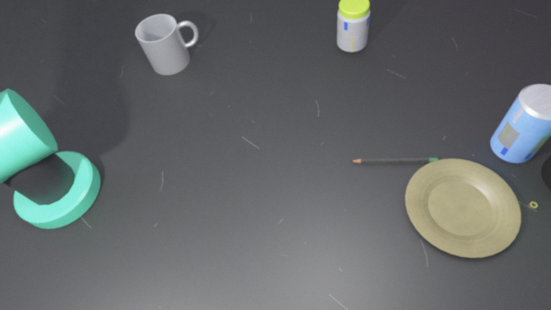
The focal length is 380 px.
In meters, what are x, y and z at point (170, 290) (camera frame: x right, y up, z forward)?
(-0.159, -0.205, 0.573)

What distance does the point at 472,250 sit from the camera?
539 millimetres

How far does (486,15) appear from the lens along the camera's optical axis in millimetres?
803

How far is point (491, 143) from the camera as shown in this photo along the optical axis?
630 mm

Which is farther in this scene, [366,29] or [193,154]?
[366,29]

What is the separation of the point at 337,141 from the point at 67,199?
1.555 ft

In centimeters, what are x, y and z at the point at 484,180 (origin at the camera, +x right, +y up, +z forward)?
(32.8, -4.0, 59.5)

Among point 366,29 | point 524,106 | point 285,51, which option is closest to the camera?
point 524,106

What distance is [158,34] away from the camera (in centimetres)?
82.7

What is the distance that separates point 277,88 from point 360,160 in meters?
0.233

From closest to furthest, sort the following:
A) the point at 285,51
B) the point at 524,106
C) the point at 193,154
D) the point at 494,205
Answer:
1. the point at 524,106
2. the point at 494,205
3. the point at 193,154
4. the point at 285,51

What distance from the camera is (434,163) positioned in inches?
24.32

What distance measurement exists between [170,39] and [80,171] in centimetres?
30.6

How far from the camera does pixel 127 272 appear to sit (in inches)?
23.50

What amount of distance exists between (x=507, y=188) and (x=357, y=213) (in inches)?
9.03

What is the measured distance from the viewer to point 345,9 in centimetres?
71.6

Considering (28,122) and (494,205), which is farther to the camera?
(494,205)

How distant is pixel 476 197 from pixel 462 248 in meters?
0.093

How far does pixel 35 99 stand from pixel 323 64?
0.631 meters

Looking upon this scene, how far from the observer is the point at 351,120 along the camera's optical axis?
2.295 ft

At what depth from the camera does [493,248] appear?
0.537 metres

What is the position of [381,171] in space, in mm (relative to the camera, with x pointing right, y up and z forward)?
(178, -28, 637)

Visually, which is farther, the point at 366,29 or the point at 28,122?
the point at 366,29
